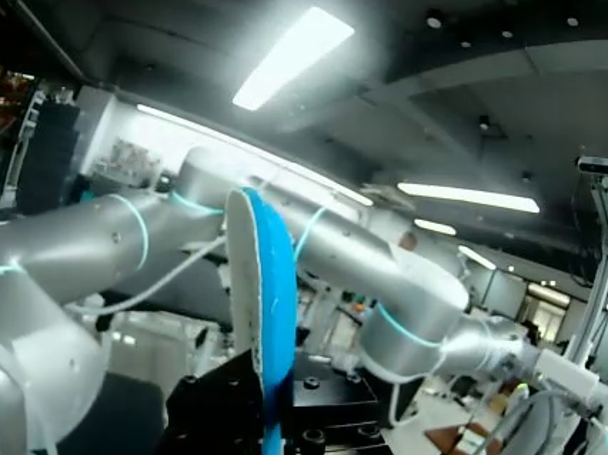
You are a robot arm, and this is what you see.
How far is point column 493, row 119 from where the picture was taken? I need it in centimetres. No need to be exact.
approximately 314 centimetres
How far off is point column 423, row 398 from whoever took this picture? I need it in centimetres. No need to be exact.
approximately 295 centimetres
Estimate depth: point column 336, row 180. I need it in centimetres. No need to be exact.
approximately 666 centimetres
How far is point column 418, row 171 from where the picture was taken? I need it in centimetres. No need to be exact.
approximately 572 centimetres
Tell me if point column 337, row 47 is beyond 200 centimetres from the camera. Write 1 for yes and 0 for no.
1
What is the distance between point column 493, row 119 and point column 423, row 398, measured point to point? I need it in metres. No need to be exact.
approximately 3.53 metres
